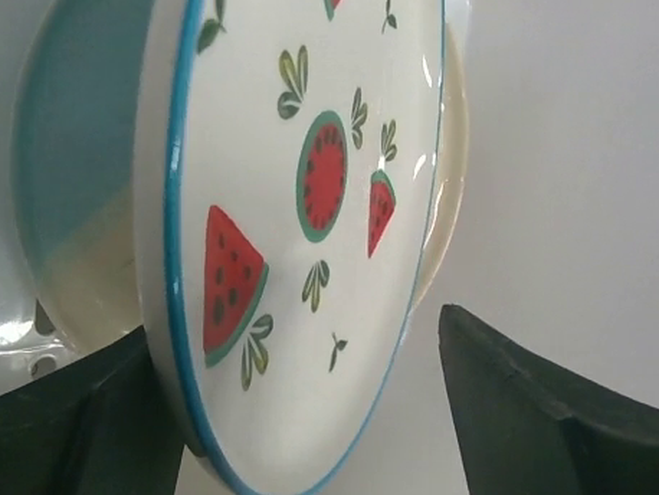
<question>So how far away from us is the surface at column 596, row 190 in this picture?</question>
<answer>Around 267 mm.</answer>
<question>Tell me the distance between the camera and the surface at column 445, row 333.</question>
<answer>Around 148 mm.</answer>
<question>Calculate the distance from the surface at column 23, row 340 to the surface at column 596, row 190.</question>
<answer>Around 250 mm.</answer>
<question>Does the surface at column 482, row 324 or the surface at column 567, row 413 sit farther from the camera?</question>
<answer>The surface at column 482, row 324.</answer>
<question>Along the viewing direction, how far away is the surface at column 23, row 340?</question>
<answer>Around 187 mm.</answer>
